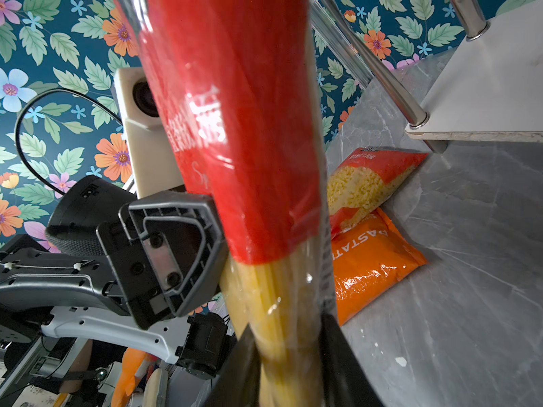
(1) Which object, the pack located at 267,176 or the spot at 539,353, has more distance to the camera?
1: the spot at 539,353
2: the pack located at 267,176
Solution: 1
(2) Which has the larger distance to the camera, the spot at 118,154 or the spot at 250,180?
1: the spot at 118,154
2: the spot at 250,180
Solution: 1
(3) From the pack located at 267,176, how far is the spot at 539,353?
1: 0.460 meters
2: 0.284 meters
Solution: 2
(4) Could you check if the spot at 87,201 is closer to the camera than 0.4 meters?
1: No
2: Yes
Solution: 2
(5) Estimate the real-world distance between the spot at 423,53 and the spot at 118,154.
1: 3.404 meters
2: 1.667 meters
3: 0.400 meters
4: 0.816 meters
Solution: 4
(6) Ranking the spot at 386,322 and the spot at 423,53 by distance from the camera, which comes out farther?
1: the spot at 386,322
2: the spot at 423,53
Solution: 2
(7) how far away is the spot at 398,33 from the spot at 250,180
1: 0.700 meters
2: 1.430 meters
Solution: 1
